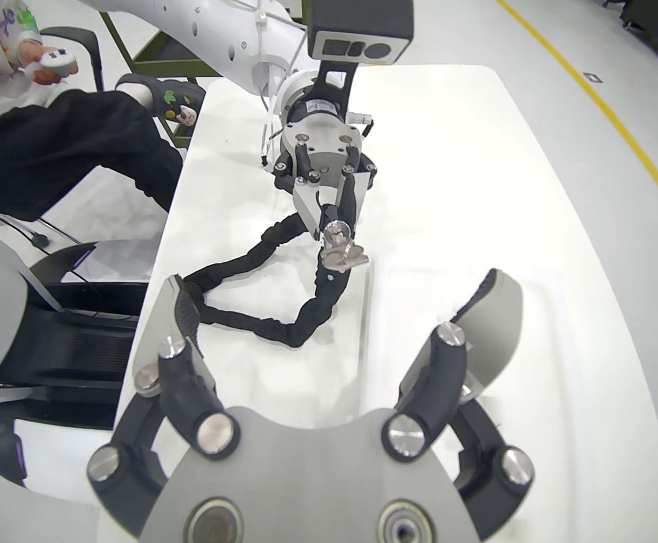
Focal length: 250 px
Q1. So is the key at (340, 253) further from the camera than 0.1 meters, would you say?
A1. Yes.

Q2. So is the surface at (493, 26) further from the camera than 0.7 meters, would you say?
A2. Yes.

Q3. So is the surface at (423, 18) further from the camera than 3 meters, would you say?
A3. No.

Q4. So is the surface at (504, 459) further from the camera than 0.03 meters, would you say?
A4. Yes.

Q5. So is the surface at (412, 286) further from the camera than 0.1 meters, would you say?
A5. Yes.

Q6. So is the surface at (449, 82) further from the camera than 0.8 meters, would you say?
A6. No.

